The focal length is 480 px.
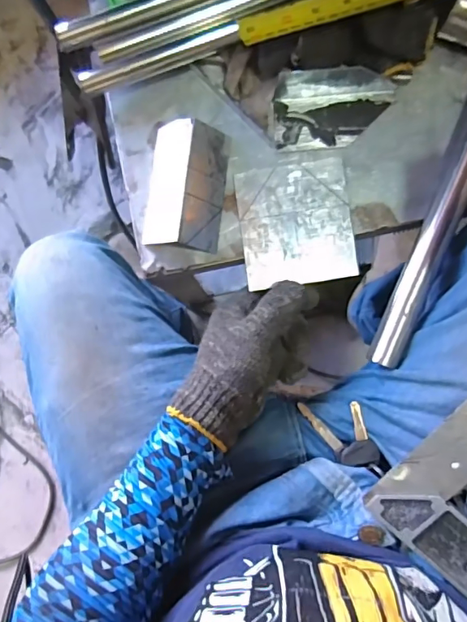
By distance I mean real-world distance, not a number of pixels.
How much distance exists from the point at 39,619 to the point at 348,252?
0.363 meters

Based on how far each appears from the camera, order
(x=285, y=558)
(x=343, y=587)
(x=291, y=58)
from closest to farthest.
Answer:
(x=343, y=587) → (x=285, y=558) → (x=291, y=58)

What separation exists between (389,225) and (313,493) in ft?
0.763

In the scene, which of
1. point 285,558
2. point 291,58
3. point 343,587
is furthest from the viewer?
point 291,58

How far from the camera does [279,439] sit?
1.414 feet

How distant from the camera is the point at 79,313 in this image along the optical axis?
0.432 meters

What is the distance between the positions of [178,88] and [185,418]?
0.919 ft

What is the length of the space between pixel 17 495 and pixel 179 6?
0.887 m

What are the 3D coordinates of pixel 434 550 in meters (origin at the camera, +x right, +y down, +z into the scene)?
(0.151, 0.181, 0.369)

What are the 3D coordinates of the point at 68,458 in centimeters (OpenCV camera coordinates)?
(-14.9, 13.3, 41.8)

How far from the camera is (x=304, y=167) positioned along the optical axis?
0.420 metres

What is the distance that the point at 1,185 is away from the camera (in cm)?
94.1

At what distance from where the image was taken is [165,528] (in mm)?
355

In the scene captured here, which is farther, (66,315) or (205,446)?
(66,315)

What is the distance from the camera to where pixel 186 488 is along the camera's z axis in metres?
0.368

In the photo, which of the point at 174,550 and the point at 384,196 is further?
the point at 384,196

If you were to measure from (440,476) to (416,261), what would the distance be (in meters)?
0.166

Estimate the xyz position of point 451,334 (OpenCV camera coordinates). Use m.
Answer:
(0.163, 0.018, 0.379)

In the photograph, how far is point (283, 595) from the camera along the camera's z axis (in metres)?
0.308

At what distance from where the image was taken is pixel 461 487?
36.2 cm

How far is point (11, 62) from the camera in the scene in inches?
36.98

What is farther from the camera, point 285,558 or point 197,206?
point 197,206

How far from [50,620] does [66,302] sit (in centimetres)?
25.4
